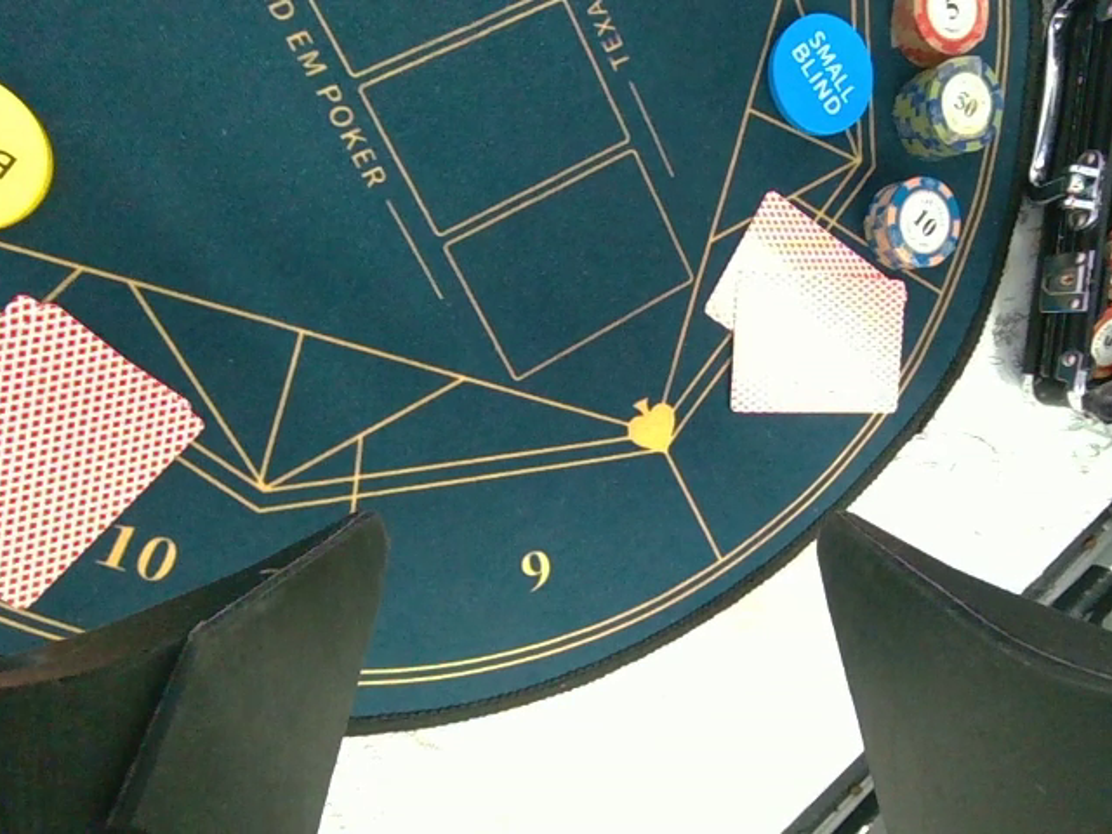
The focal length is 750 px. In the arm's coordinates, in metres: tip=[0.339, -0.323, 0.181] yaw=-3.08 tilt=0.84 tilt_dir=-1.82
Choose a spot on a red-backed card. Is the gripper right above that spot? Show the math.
Red-backed card: at (47, 430)
Going straight down, the gripper lands at: (478, 440)
Offset right in the picture ≈ -0.148 m
Offset up in the picture ≈ 0.007 m
Picture right, in the arm's axes = (cos(yaw), sin(yaw)) = (cos(-3.08), sin(-3.08)) = (-0.998, -0.062)
Picture up, in the arm's axes = (-sin(yaw), cos(yaw)) = (0.062, -0.998)
Move = offset right × picture right + offset up × picture up = -0.148 × (-0.998, -0.062) + 0.007 × (0.062, -0.998) = (0.148, 0.002) m
Goal = tip + move = (0.339, -0.323) + (0.148, 0.002) = (0.487, -0.321) m
Length of the move = √(0.148² + 0.002²) = 0.148 m
Lined up (within 0.02 m)? 0.148 ≥ 0.02, so no
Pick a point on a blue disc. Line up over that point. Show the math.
Blue disc: at (820, 65)
Going straight down, the gripper lands at: (478, 440)
Offset right in the picture ≈ 0.146 m
Offset up in the picture ≈ 0.161 m
Picture right, in the arm's axes = (cos(yaw), sin(yaw)) = (cos(-3.08), sin(-3.08)) = (-0.998, -0.062)
Picture up, in the arm's axes = (-sin(yaw), cos(yaw)) = (0.062, -0.998)
Move = offset right × picture right + offset up × picture up = 0.146 × (-0.998, -0.062) + 0.161 × (0.062, -0.998) = (-0.136, -0.170) m
Goal = tip + move = (0.339, -0.323) + (-0.136, -0.170) = (0.203, -0.493) m
Length of the move = √((-0.136)² + (-0.170)²) = 0.218 m
Already lined up (within 0.02 m)? 0.218 ≥ 0.02, so no
